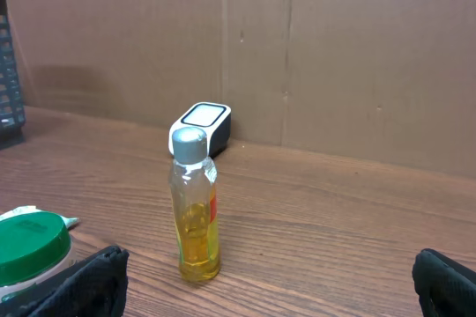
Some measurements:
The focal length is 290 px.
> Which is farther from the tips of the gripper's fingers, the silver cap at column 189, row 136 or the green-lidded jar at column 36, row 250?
green-lidded jar
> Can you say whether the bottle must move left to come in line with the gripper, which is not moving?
nope
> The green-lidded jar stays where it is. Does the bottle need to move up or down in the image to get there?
down
